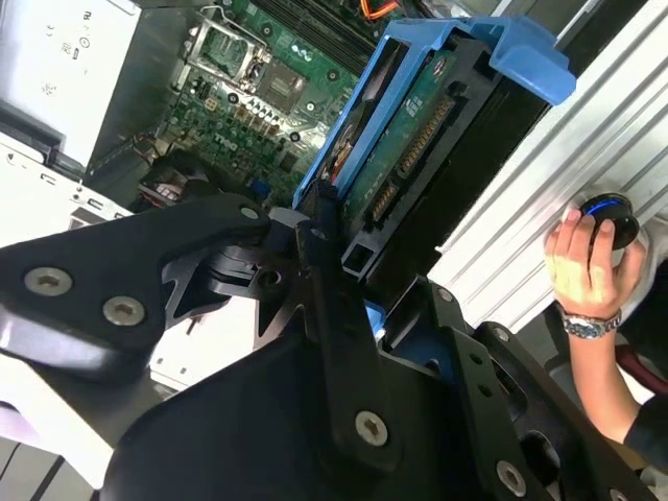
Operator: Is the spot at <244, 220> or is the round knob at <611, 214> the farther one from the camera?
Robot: round knob at <611, 214>
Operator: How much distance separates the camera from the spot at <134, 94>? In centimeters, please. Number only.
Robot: 33.4
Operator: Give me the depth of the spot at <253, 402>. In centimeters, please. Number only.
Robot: 6.7
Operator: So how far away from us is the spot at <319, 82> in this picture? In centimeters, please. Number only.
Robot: 41.7
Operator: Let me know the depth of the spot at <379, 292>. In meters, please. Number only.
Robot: 0.131
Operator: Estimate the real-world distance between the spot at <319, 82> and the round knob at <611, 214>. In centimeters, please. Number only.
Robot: 34.5
